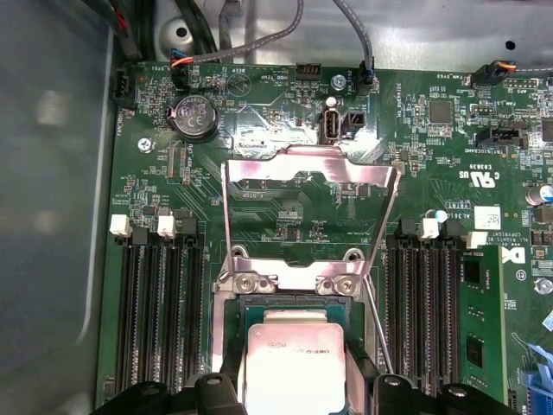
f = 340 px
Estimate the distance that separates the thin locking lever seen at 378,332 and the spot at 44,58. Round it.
Roughly 7 in.

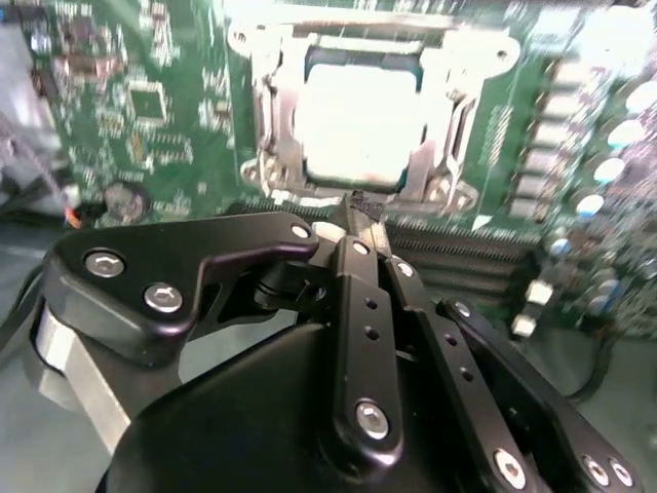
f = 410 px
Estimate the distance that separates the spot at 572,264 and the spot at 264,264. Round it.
Roughly 6 in.

